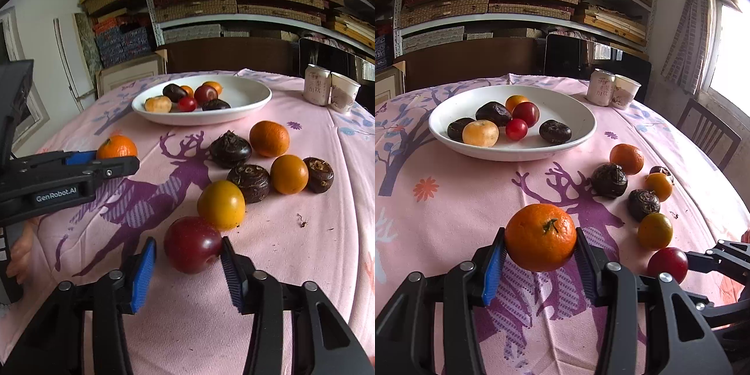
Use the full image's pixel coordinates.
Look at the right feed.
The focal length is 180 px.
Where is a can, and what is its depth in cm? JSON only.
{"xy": [602, 87], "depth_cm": 36.5}
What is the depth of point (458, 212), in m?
0.156
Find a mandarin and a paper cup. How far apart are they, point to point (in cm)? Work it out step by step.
Mandarin: pixel (540, 241), depth ≈ 9.3 cm
Paper cup: pixel (625, 91), depth ≈ 36.7 cm
Difference across the image ≈ 34.7 cm
Depth difference = 36.7 - 9.3 = 27.4 cm
Total distance = √(difference across the image² + depth difference²) = √(34.7² + 27.4²) = 44.2 cm
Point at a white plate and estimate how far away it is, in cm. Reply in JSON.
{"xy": [513, 151], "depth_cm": 16.6}
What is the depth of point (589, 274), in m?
0.077
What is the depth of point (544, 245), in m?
0.093
